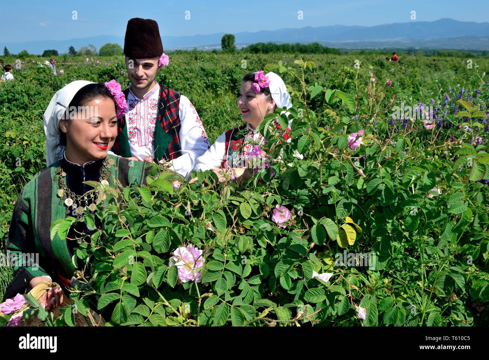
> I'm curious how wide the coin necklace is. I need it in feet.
0.6 ft
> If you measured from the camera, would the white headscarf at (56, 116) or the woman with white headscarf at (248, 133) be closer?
the white headscarf
